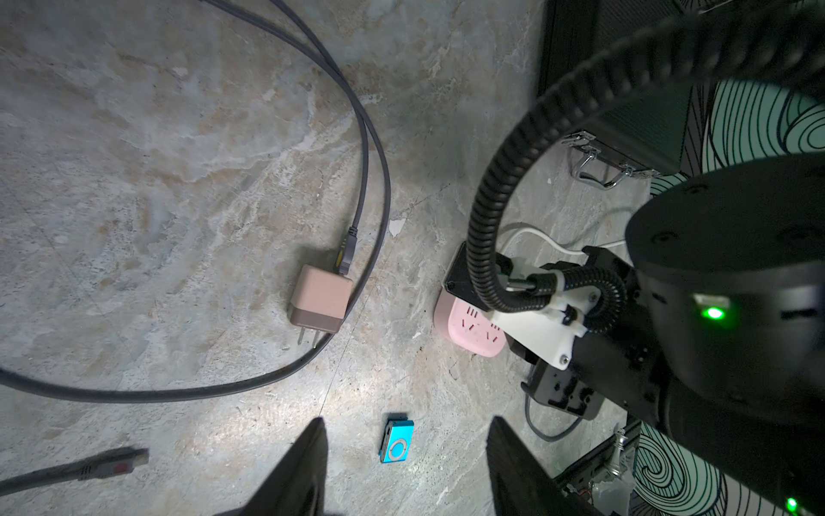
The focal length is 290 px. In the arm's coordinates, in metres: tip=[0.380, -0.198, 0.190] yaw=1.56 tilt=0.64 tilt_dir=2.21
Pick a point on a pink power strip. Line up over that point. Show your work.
Pink power strip: pixel (459, 321)
Going straight down, the gripper lands at: (307, 314)
Error right in the picture ≈ 0.152 m
Error up in the picture ≈ -0.027 m
Picture right, in the arm's axes = (cos(yaw), sin(yaw)) = (cos(1.56), sin(1.56)) = (0.011, 1.000)
Picture up, in the arm's axes = (-sin(yaw), cos(yaw)) = (-1.000, 0.011)
Move = error right × picture right + error up × picture up = 0.152 × (0.011, 1.000) + (-0.027) × (-1.000, 0.011) = (0.029, 0.152) m
Goal = tip + move = (0.380, -0.198) + (0.029, 0.152) = (0.409, -0.046) m
Distance to move = √(0.029² + 0.152²) = 0.155 m
Lined up already (within 0.02 m)? 0.155 ≥ 0.02, so no
